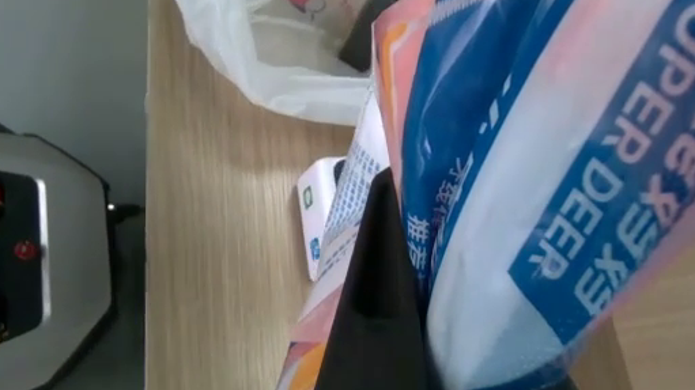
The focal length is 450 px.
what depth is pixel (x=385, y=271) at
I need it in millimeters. About 79 millimeters.
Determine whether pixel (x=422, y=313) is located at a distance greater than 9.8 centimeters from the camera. nope
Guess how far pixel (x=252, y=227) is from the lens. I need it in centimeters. Roughly 38.0 centimeters from the viewpoint.
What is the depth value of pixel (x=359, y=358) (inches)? Somewhere near 2.7 inches.
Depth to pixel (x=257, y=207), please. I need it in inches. Close to 15.3 inches.
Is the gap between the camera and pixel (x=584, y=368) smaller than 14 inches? nope
